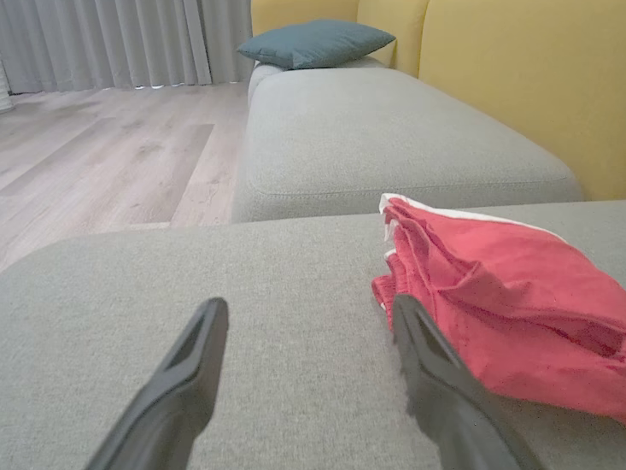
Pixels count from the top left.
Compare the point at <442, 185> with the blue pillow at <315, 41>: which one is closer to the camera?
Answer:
the point at <442, 185>
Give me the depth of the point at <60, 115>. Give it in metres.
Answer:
about 2.725 m
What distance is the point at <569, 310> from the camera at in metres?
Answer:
about 0.193 m
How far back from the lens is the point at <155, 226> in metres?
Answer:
about 1.282 m
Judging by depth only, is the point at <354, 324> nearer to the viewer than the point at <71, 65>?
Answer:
yes
